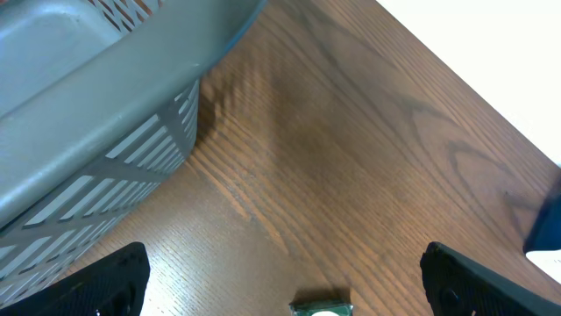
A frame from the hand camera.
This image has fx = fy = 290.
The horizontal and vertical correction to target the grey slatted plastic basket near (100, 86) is 5.1 centimetres to the left and 5.5 centimetres up.
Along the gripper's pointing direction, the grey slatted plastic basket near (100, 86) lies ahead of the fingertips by 1.1 centimetres.
